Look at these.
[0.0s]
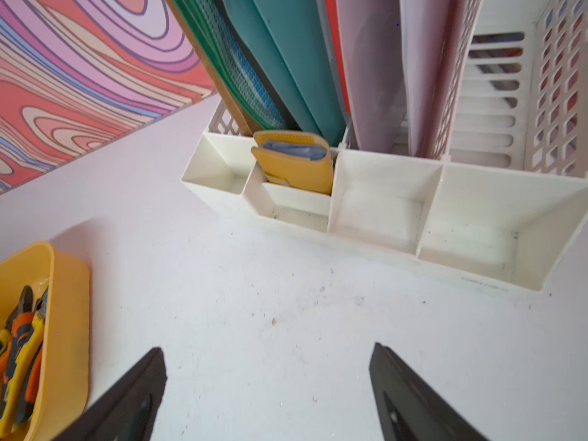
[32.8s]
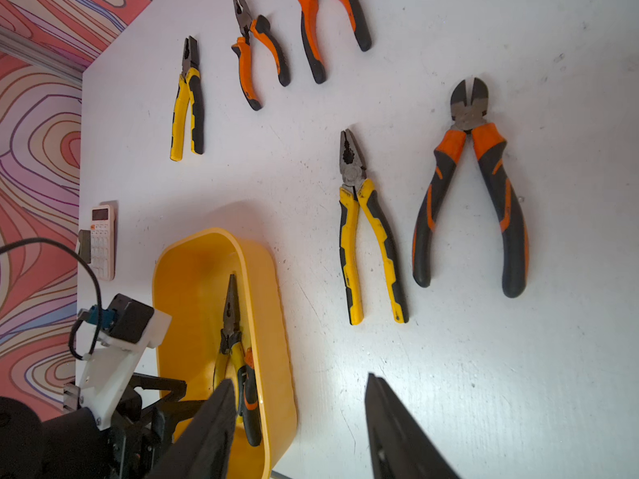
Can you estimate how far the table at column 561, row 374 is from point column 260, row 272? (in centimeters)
Around 25 cm, point to point.

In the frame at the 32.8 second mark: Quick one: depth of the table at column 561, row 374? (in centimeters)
20 cm or so.

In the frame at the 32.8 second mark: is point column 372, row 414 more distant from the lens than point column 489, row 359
no

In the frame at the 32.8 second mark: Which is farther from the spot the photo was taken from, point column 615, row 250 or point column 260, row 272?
Probably point column 260, row 272.

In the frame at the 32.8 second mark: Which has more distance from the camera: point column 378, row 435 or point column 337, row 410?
It would be point column 337, row 410.

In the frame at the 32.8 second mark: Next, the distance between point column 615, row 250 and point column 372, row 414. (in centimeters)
21 cm or so.

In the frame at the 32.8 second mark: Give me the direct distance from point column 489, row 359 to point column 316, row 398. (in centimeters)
About 17 cm.

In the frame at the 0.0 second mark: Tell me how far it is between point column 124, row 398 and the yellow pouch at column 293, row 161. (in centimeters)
Just about 18 cm.

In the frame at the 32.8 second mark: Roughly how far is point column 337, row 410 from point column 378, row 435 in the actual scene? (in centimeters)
About 22 cm.

